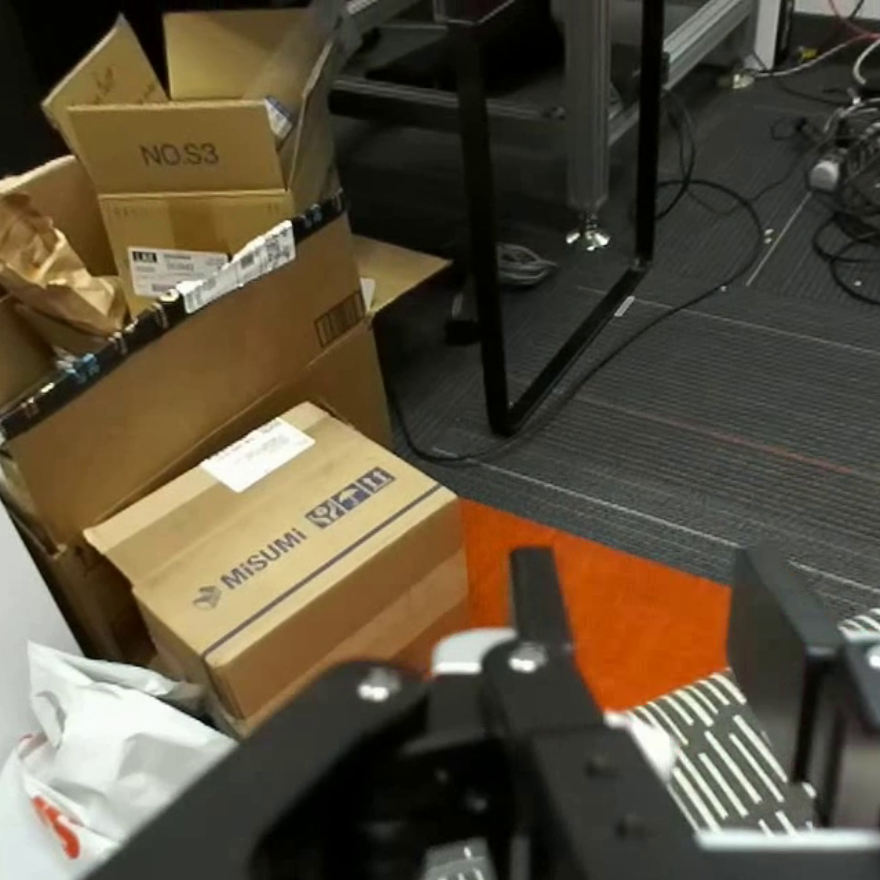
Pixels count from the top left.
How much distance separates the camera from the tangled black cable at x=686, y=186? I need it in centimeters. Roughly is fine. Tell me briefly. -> The camera is 176cm from the tangled black cable at x=686, y=186.
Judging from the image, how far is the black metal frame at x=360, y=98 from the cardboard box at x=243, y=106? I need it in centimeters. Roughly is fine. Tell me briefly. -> That's roughly 76cm.
